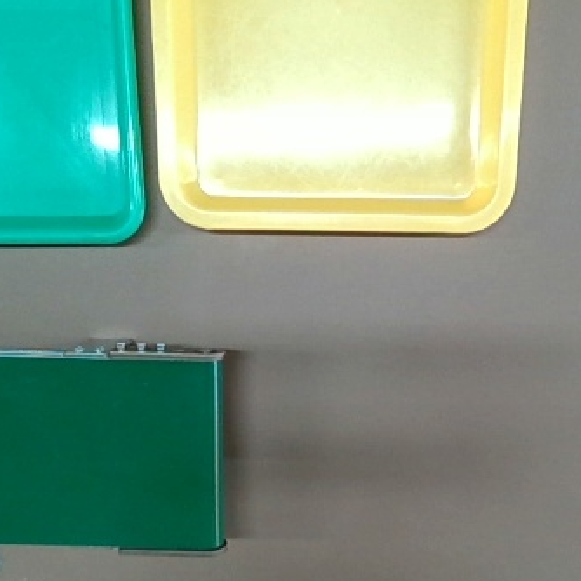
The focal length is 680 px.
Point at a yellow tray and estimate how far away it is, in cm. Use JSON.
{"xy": [334, 96], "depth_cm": 51.0}
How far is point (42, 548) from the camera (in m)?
0.59
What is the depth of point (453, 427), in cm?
56.8
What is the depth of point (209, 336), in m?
0.55
